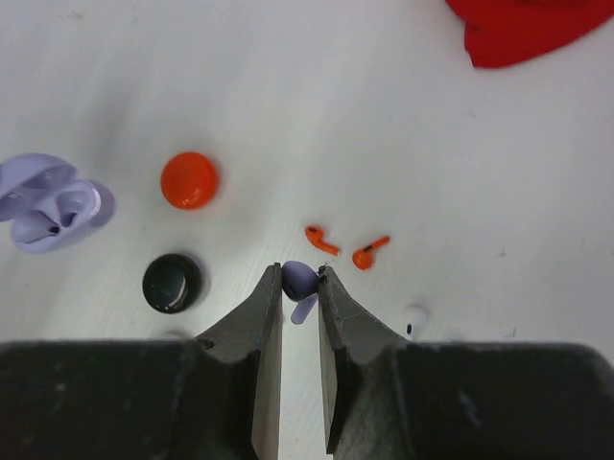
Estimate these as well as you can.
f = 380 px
Is it pixel 145,238 or pixel 422,291 that's closer to the camera? Answer in a sentence. Answer: That would be pixel 422,291.
I'd like to know which is nearer the camera: the small white earbud near 415,315 or the lilac stemmed earbud near 298,282. Answer in a sentence. Answer: The lilac stemmed earbud is nearer the lens.
what depth is pixel 48,311 at
Answer in a sentence. Answer: The camera is 13.2 inches from pixel 48,311.
How distant is pixel 588,57 from the small white earbud near 415,315? Tell me briefly. Answer: Around 9.1 inches.
